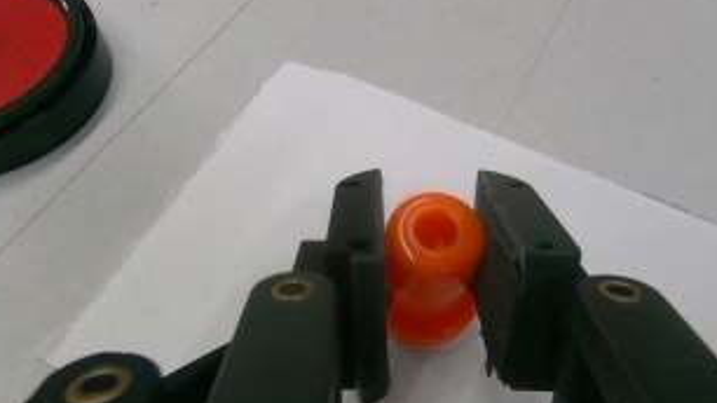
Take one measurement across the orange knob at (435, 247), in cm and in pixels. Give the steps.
Real size ≈ 3.2 cm
Opposite edges: (435, 193), (435, 345)
Size in the image = 345 − 193 = 152 px
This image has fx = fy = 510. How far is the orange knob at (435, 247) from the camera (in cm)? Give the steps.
Distance from the camera = focal length × real size / size in the image = 510 × 3.2 / 152 = 10.7 cm
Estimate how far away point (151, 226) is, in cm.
12.5
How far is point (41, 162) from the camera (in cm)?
13.1
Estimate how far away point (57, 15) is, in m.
0.138
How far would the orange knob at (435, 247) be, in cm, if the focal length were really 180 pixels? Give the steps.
Distance from the camera = focal length × real size / size in the image = 180 × 3.2 / 152 = 3.8 cm
